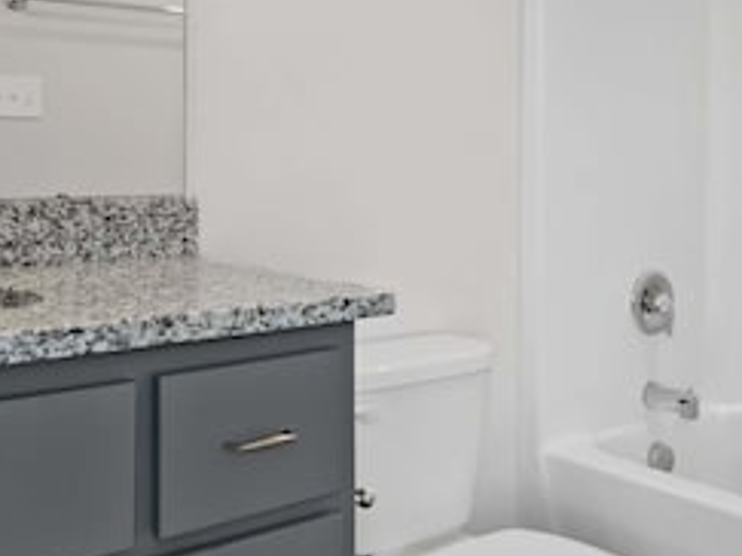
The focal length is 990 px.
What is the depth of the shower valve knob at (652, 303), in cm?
243.2
